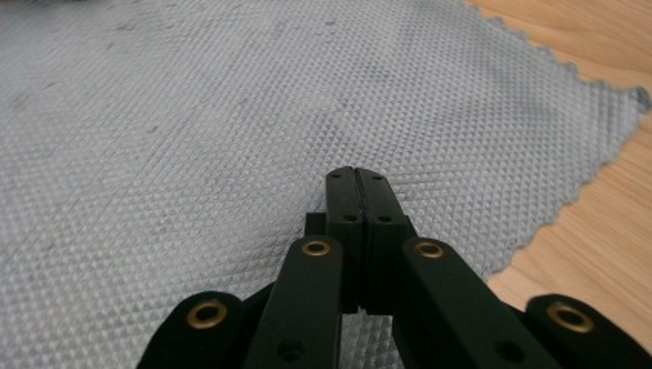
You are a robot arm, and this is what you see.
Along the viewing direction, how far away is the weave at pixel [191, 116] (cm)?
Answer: Somewhere near 15 centimeters.
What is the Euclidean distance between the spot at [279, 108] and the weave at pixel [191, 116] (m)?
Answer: Straight line: 0.04 meters.
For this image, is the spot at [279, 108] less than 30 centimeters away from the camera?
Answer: yes
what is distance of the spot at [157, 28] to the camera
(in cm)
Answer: 18 centimeters.
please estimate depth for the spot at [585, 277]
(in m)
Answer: That's 0.12 meters.
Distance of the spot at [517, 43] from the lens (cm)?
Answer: It's about 17 centimeters away.
